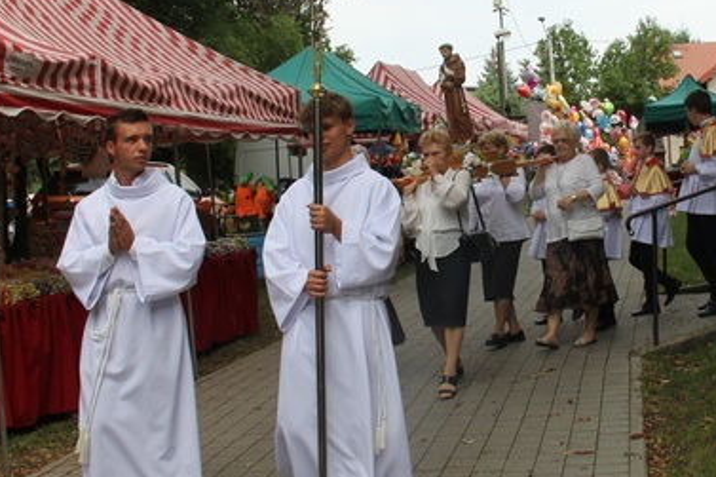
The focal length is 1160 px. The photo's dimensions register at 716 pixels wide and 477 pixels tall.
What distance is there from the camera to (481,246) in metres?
8.62

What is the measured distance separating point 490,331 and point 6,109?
5.32m

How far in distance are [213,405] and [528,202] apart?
11.3 feet

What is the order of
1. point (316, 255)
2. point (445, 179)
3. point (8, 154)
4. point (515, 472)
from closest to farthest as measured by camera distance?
1. point (316, 255)
2. point (515, 472)
3. point (445, 179)
4. point (8, 154)

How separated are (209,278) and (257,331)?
146 centimetres

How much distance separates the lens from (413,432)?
7322mm

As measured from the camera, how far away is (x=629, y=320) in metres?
10.7

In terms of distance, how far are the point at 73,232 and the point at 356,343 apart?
1451 millimetres

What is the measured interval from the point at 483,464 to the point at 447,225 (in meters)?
2.35

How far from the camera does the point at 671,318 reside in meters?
10.5

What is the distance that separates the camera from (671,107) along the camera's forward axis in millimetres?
25431

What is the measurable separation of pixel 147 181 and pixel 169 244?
35cm

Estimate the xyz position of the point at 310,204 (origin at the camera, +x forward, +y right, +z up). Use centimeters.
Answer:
(504, -20, 15)

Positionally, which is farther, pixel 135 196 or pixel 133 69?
pixel 133 69

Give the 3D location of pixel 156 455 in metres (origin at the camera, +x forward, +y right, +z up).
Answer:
(5.20, -0.87, -0.94)

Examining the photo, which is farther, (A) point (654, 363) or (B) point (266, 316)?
(B) point (266, 316)

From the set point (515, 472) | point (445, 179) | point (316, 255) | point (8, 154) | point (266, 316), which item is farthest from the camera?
point (266, 316)

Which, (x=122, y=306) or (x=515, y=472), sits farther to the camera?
(x=515, y=472)

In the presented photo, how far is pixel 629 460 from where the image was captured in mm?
6202

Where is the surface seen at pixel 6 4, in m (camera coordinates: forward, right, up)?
(8.98, -2.64, 1.77)

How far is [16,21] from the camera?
28.0 feet

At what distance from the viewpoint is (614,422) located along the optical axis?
276 inches

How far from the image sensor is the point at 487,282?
1005cm
